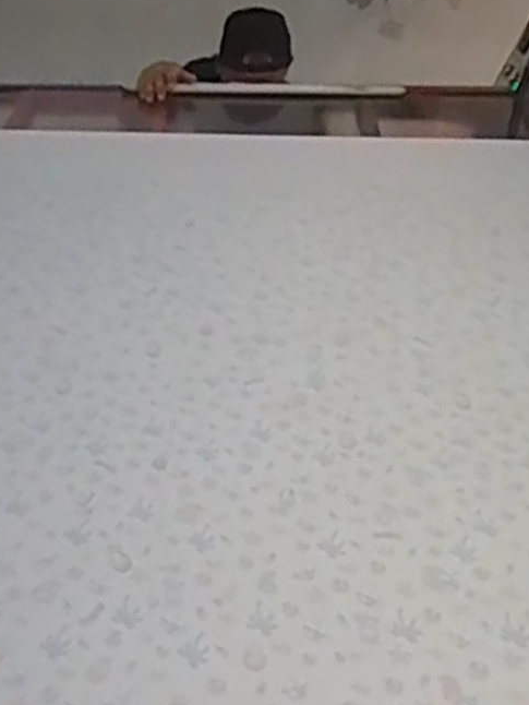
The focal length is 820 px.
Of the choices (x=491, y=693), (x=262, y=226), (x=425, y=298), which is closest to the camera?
(x=491, y=693)

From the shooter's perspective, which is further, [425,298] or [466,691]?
[425,298]

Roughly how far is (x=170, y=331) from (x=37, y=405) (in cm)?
25.4

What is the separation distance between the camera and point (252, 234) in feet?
5.203

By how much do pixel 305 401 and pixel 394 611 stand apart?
0.364m

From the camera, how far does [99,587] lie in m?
0.868

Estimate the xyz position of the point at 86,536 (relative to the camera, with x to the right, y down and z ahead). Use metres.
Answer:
(-0.207, 0.214, 0.928)

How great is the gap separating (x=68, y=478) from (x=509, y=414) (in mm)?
600

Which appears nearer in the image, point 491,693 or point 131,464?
point 491,693

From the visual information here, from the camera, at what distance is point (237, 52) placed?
88.74 inches

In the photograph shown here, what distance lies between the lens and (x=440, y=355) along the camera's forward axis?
1255 mm

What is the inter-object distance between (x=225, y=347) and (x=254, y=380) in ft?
0.280

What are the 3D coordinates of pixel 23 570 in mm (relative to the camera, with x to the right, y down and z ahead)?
(-269, 243, 882)

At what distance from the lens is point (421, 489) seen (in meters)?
1.026

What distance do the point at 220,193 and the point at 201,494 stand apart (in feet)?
2.896

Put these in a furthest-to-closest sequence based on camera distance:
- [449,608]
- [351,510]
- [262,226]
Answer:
[262,226] > [351,510] > [449,608]

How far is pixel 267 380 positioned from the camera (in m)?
1.190

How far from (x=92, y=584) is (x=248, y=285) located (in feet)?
2.194

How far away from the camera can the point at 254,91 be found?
7.695 ft

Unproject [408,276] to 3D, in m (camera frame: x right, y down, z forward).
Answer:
(0.243, -0.126, 1.448)

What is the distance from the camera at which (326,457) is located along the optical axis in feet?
3.473

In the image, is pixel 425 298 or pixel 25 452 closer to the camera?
pixel 25 452

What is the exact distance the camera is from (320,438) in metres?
1.089
